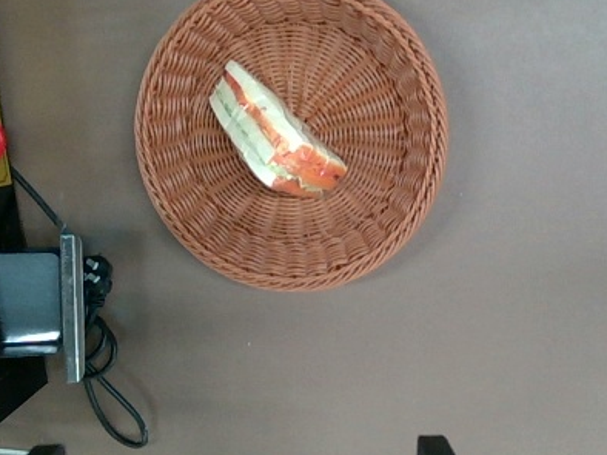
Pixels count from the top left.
Report x, y, z in m for the sandwich, relative to the camera, with axes x right, y down, z forward. (-0.046, -0.087, 0.508)
